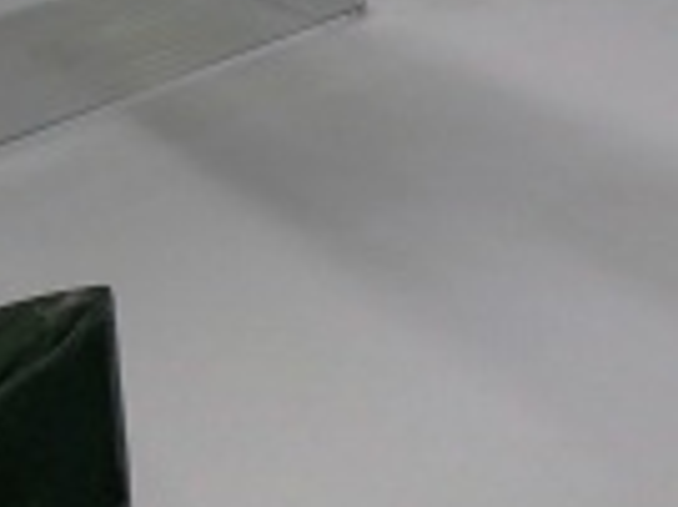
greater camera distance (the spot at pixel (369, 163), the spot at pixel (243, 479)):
The spot at pixel (369, 163)
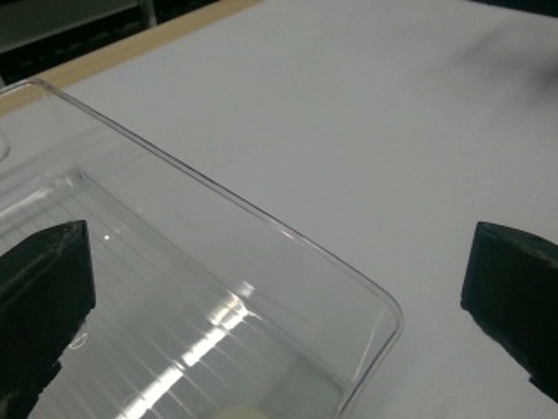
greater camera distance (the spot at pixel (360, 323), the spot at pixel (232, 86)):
The spot at pixel (232, 86)
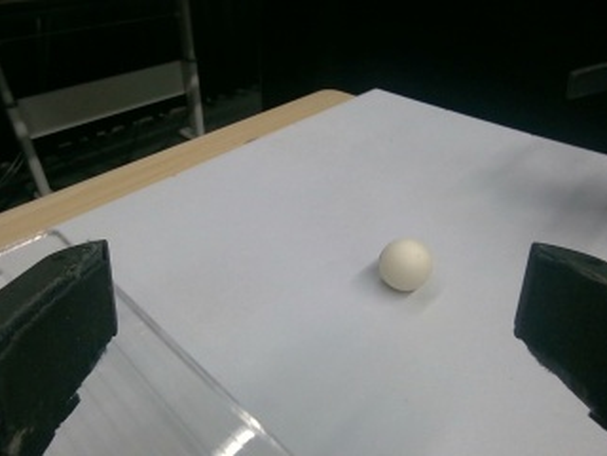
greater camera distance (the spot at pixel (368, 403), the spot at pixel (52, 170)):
The spot at pixel (52, 170)
